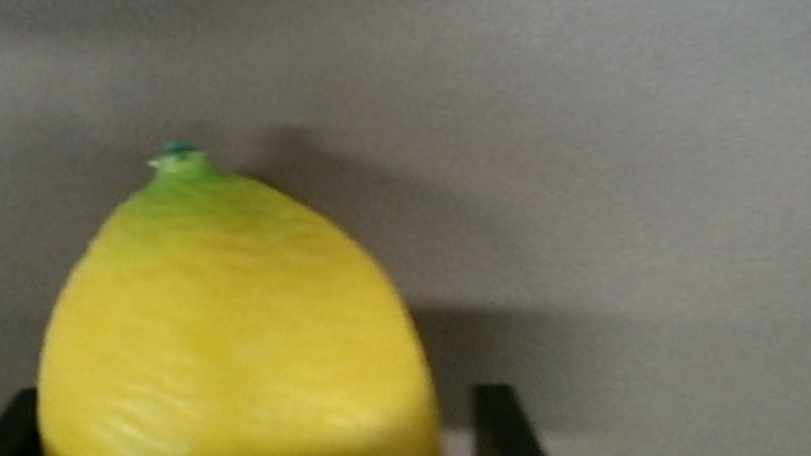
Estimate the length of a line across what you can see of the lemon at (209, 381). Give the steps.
Real size ≈ 5.8 cm
Edge pixels: (39, 381), (429, 381)
Size in the image = 429 − 39 = 390 px
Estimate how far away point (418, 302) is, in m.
0.164
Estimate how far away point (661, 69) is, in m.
0.149
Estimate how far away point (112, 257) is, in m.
0.128
